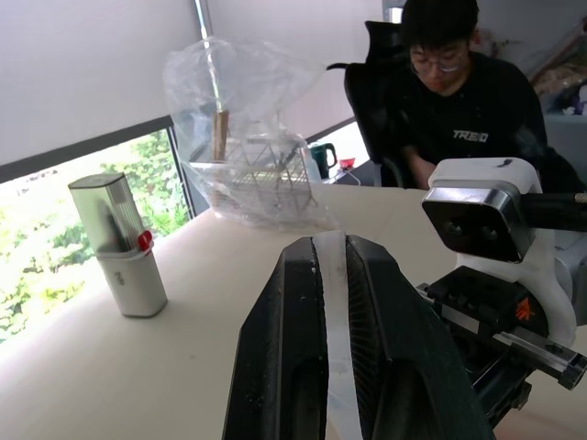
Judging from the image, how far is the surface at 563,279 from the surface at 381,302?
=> ~17.1 centimetres
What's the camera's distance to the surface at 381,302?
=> 6.6 centimetres, roughly.
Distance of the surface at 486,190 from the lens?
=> The surface at 486,190 sits about 15.4 centimetres away.
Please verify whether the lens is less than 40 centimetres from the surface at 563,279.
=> yep
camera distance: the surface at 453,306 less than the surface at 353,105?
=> yep
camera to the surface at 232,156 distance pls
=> Depth: 58.5 centimetres.
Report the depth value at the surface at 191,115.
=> Roughly 57.4 centimetres from the viewpoint.
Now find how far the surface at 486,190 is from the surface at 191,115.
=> I'd say 51.0 centimetres.
